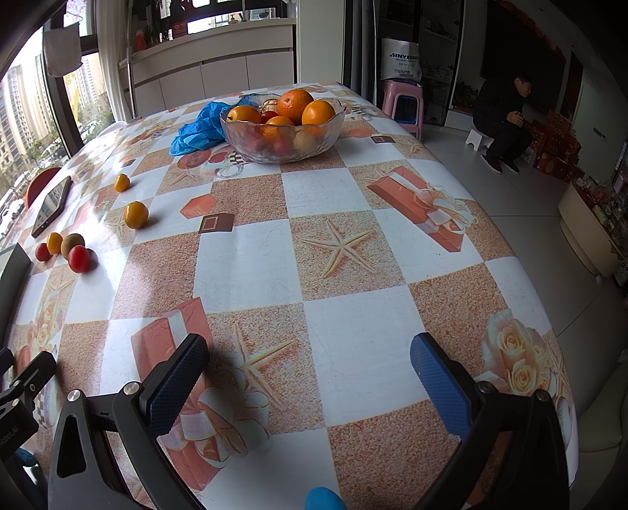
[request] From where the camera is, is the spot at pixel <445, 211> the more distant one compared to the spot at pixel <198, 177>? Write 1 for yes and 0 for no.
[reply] 0
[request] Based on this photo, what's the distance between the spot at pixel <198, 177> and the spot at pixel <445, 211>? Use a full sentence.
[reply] The distance from the spot at pixel <198, 177> to the spot at pixel <445, 211> is 0.224 metres.
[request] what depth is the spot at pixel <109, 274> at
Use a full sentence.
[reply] From where the picture was taken, the spot at pixel <109, 274> is about 0.137 metres away.
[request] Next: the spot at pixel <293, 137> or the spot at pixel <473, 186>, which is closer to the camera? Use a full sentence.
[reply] Out of the spot at pixel <293, 137> and the spot at pixel <473, 186>, closest to the camera is the spot at pixel <293, 137>.
